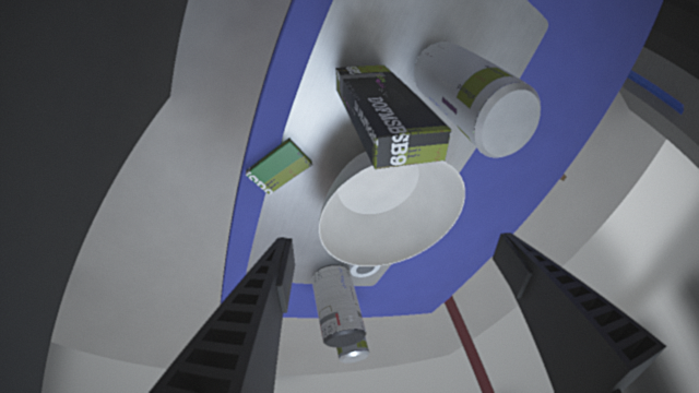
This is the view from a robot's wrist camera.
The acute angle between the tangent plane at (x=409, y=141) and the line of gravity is 90 deg.
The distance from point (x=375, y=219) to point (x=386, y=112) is 227mm.
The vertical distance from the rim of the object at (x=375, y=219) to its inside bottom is 64mm.
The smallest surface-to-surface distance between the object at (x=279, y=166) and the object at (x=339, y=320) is 179mm.
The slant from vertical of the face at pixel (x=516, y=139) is 90 deg.
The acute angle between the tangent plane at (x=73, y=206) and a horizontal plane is 90 deg.
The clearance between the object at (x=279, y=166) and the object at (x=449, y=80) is 139mm.
